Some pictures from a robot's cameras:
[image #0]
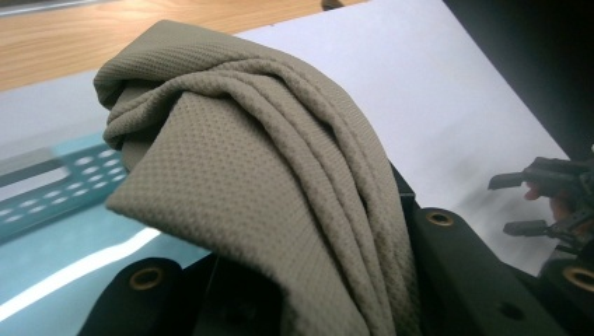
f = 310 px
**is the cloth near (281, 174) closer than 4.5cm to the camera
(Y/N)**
N

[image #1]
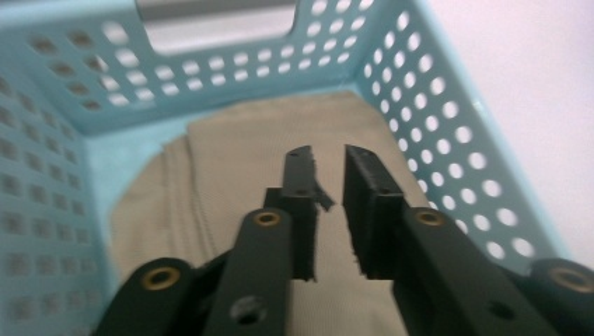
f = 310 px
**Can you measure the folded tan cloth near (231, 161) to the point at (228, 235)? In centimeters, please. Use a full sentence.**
The direct distance between the folded tan cloth near (231, 161) and the point at (228, 235) works out to 4.8cm.

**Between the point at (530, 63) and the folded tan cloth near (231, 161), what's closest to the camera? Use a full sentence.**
Between the point at (530, 63) and the folded tan cloth near (231, 161), the lens is nearest to the folded tan cloth near (231, 161).

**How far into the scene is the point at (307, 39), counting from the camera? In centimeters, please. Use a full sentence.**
The point at (307, 39) lies at roughly 18.8cm from the camera.

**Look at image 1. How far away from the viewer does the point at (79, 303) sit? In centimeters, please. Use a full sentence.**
The distance from the camera to the point at (79, 303) comes out to 14.3cm.

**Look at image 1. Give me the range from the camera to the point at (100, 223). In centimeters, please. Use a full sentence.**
From the lens, the point at (100, 223) is about 17.7cm away.

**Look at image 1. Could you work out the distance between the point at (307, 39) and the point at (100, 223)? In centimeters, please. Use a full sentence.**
Measured point to point, the point at (307, 39) and the point at (100, 223) are 16.6cm apart.

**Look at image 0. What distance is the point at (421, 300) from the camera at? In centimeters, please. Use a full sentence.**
The camera depth at the point at (421, 300) is 7.0cm.

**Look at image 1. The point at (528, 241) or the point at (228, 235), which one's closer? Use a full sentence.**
Checking the point at (228, 235) against the point at (528, 241), the one with less depth is the point at (528, 241).

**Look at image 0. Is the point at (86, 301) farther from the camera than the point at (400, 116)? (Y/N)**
N

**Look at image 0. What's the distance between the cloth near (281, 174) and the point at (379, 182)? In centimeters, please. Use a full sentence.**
The real-world distance between the cloth near (281, 174) and the point at (379, 182) is approximately 2.6cm.

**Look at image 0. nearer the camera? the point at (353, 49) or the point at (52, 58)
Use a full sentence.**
Checking the point at (353, 49) against the point at (52, 58), the one with less depth is the point at (52, 58).

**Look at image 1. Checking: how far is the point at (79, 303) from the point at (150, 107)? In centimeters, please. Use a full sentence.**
The point at (79, 303) and the point at (150, 107) are 11.4cm apart.

